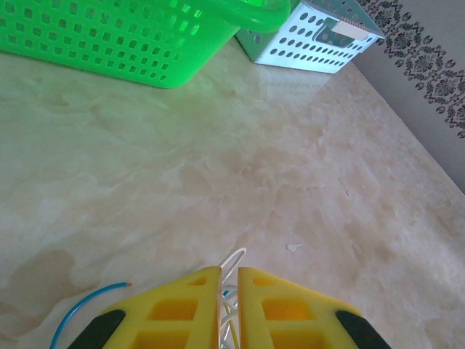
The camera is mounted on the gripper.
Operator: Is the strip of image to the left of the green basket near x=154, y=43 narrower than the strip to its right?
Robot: yes
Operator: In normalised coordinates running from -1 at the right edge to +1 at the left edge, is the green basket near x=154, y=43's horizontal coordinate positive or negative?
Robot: positive
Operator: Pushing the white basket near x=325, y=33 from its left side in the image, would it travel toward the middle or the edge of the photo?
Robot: the edge
